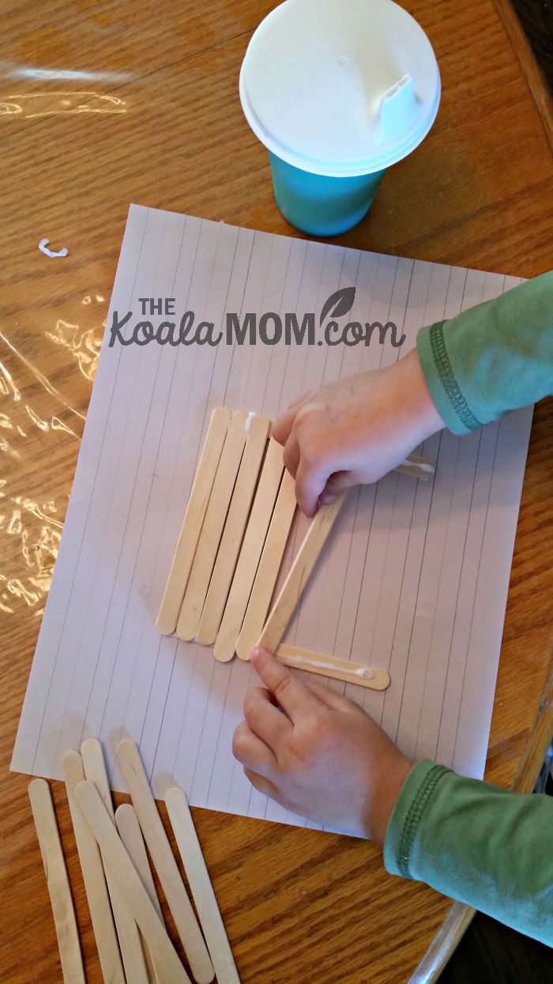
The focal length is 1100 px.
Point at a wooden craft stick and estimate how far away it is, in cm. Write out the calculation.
Location: (233, 529)
Endpoints: (205, 644), (262, 418)
Size in pixels = sqrt((262 - 205)^2 + (644 - 418)^2) = 233 px
Real size: about 11.3 cm
Depth = focal length * real size / size in pixels = 1100 * 11.3 / 233 = 53.3 cm
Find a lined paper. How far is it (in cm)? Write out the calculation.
Location: (366, 569)
Endpoints: (213, 806), (321, 245)
Size in pixels = sqrt((321 - 213)^2 + (806 - 245)^2) = 571 px
Real size: about 27.6 cm
Depth = focal length * real size / size in pixels = 1100 * 27.6 / 571 = 53.2 cm
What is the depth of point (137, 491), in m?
0.54
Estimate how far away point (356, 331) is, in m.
0.54
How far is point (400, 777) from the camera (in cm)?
49.7
